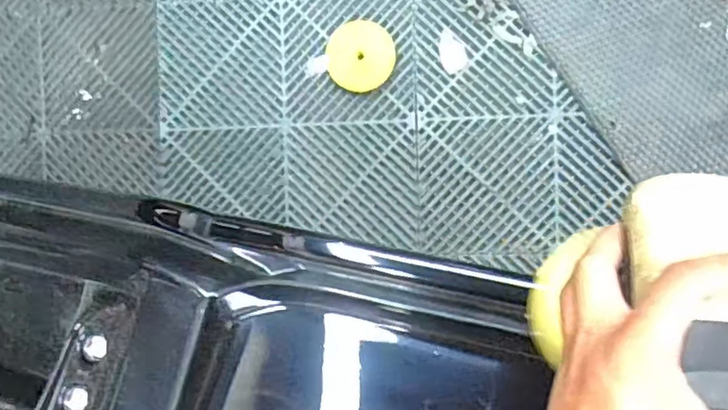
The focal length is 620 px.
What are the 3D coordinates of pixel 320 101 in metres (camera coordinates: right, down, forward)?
(-0.066, -0.154, 0.925)

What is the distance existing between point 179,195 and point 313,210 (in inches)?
8.24

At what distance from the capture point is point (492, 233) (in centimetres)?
89.4

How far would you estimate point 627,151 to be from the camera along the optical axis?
2.819 ft

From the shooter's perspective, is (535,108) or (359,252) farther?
(535,108)

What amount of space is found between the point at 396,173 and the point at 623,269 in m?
0.614

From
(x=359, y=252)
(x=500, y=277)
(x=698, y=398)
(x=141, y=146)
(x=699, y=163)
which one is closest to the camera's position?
(x=698, y=398)

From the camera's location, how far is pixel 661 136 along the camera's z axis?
85.2 cm

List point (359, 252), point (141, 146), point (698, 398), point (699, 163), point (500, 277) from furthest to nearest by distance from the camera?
point (141, 146), point (699, 163), point (359, 252), point (500, 277), point (698, 398)

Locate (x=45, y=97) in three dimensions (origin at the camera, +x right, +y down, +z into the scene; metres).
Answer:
(-0.500, -0.168, 0.972)

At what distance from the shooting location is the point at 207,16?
94.4 cm

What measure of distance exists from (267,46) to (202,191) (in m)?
0.243

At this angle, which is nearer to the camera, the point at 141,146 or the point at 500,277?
the point at 500,277

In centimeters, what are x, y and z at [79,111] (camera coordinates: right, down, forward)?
(-44.4, -14.6, 96.6)

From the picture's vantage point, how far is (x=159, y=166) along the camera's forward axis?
949 mm

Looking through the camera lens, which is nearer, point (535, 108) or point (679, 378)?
point (679, 378)

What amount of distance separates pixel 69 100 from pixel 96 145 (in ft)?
0.274

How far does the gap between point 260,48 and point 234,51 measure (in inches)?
1.60

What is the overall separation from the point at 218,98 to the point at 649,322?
2.596ft

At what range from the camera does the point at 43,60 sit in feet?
3.182

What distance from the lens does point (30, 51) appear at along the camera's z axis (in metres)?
0.972

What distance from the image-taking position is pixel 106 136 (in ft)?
3.160

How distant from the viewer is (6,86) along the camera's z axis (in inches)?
38.67
